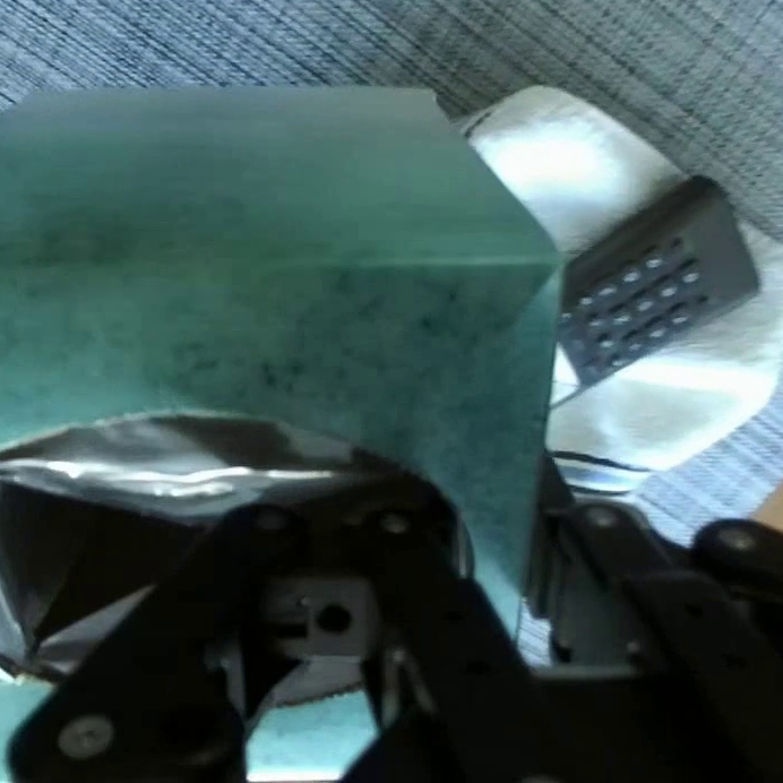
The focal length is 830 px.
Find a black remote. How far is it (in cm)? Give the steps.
Position in the image: (664, 275)
Opposite edges: (605, 238), (664, 344)
Size in the image = sqrt((664 - 605)**2 + (344 - 238)**2) = 121 px
Actual size ~ 4.6 cm
Distance = focal length * actual size / size in the image = 830 * 4.6 / 121 = 31.6 cm
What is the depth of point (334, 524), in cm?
12.4
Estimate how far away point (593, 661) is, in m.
0.118
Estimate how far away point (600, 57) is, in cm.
31.9
